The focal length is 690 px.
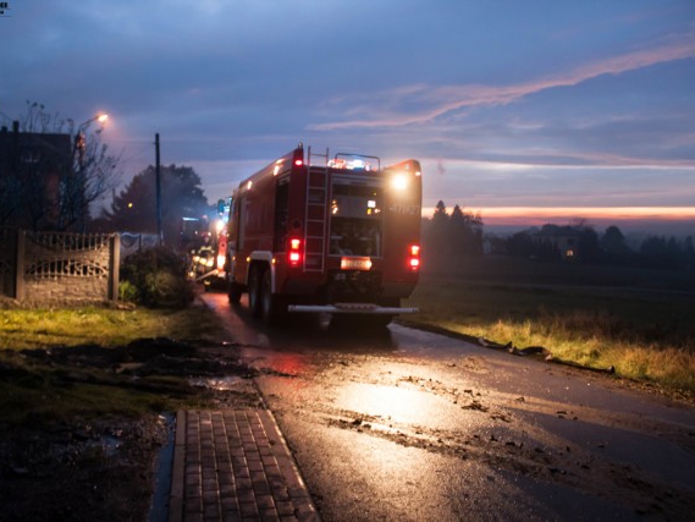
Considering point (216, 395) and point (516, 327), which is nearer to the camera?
point (216, 395)

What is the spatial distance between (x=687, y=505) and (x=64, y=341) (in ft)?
29.7

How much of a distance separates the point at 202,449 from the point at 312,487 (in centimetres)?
103

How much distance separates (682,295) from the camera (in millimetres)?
44356

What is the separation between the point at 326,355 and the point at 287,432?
182 inches

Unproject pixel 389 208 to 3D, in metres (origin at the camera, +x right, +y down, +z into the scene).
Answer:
(0.81, -1.02, 13.51)

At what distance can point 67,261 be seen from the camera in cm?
1580

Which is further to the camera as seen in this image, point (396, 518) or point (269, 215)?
point (269, 215)

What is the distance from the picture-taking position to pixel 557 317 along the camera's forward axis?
17.3m

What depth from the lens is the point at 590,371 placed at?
1027cm

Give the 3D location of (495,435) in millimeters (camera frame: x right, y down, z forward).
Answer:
(1348, 1594, 6337)

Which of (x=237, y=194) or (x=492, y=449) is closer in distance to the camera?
(x=492, y=449)

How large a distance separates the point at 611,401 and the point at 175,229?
206ft

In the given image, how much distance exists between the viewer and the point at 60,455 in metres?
5.02

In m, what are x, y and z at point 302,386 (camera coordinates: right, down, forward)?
(-0.54, 1.50, 8.23)

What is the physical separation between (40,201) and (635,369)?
16.5 metres

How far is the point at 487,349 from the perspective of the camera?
12171 mm

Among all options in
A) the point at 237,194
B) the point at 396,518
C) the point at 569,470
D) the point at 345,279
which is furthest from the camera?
the point at 237,194

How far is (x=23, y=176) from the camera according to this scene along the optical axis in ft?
69.1

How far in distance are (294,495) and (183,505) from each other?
729mm

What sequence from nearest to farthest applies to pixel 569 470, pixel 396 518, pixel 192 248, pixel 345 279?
pixel 396 518 → pixel 569 470 → pixel 345 279 → pixel 192 248

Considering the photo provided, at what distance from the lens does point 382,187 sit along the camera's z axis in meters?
13.5

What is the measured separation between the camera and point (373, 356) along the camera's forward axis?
10.9 m
